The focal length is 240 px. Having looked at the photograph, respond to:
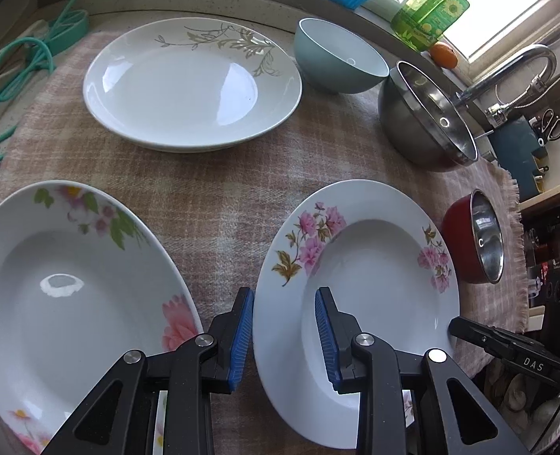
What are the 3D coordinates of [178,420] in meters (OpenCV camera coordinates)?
(-0.026, 0.049, 0.043)

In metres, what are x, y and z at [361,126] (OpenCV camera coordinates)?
(0.088, -0.111, 0.238)

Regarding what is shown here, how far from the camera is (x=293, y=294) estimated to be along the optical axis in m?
0.131

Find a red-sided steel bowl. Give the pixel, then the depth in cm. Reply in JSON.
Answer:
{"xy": [475, 240], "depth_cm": 17.9}

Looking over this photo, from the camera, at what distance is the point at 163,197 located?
0.143 m

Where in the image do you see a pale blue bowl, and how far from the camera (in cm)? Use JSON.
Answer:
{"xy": [337, 63], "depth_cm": 17.6}

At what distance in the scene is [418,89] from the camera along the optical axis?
23.4cm

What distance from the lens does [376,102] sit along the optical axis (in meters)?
0.273

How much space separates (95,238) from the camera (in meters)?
0.102

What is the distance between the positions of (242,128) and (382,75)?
0.168 metres

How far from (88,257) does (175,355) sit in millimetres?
85

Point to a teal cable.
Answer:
(13, 83)

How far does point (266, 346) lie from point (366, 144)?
0.689 feet

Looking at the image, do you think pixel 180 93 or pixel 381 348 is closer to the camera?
pixel 381 348

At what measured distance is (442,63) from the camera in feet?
1.206

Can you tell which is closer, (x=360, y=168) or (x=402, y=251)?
(x=402, y=251)

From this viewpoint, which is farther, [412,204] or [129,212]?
[412,204]

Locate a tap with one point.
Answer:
[518,63]

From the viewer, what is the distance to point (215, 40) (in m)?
0.190

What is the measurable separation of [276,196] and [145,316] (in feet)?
0.383

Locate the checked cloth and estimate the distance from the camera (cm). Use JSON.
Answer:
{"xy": [210, 182], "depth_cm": 15.8}

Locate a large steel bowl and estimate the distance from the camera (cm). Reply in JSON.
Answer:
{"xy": [427, 126], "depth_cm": 17.9}

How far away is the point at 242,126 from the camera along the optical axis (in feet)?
0.537
